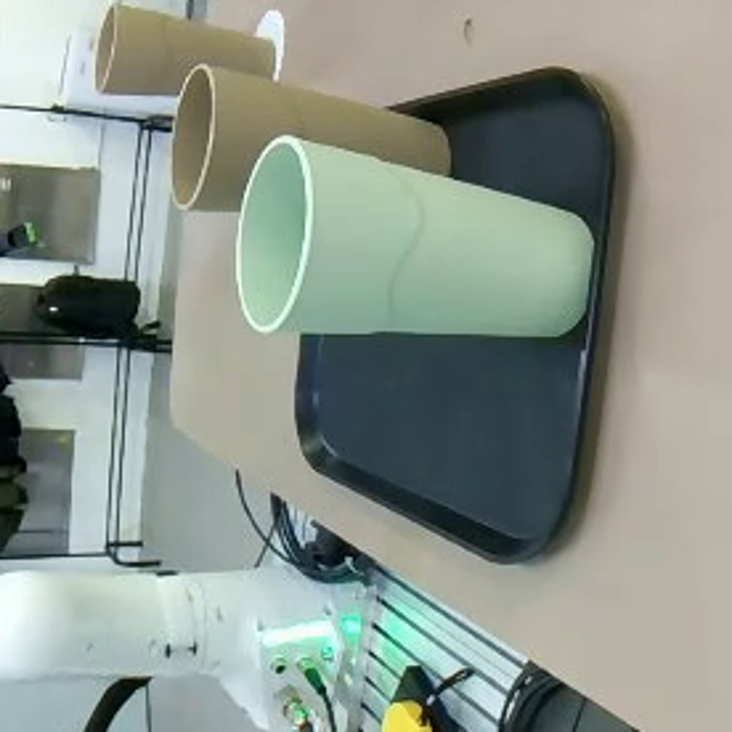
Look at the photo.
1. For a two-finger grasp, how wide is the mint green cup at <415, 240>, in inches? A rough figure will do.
Looks like 3 inches.
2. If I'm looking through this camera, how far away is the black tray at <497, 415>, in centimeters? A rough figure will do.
I'd say 53 centimeters.
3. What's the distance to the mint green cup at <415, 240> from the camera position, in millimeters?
It's 395 millimeters away.
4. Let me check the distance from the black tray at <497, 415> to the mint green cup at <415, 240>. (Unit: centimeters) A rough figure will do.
roughly 16 centimeters
